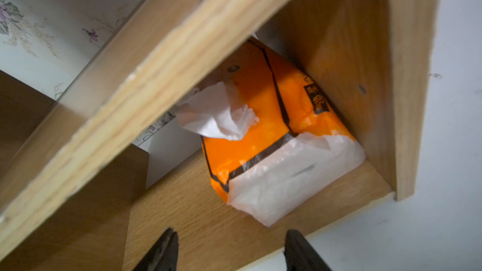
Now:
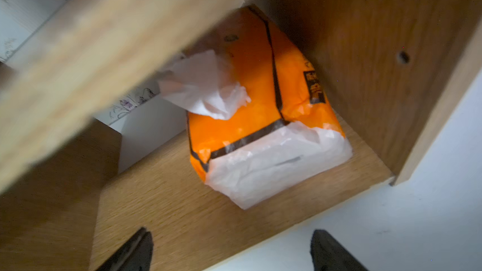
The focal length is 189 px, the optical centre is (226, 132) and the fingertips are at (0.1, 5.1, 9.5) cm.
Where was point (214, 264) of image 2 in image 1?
out of view
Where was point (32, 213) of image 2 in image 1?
[77, 225]
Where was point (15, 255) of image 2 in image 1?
[64, 261]
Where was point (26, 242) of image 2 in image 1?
[72, 250]
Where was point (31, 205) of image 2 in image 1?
[76, 218]
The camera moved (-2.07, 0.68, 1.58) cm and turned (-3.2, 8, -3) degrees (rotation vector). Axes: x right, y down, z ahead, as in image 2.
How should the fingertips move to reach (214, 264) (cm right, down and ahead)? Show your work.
In image 1: out of view, so can't triangulate
Estimated depth: about 15.1 cm
Right of the camera: about -1.0 cm
Down from the camera: about 9.8 cm
From the fingertips = (right, down, depth) - fingertips = (-1.0, 9.8, 15.1) - (0.1, 5.1, 9.5) = (-1.1, 4.7, 5.6) cm
If I closed now, would that point be between the fingertips? no
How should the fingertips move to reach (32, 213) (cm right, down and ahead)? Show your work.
In image 1: (77, 225)
Lens distortion: small
Corrected for the turn = (77, 225) rotated by (3.2, -8, 3) degrees = (28, 214)
Shift in x = 28 - 32 = -4 px, too small to triangulate
Estimated depth: about 18.6 cm
Right of the camera: about -19.1 cm
Down from the camera: about 7.4 cm
From the fingertips = (right, down, depth) - fingertips = (-19.1, 7.4, 18.6) - (0.1, 5.1, 9.5) = (-19.2, 2.3, 9.1) cm
If I closed now, would that point be between the fingertips? no
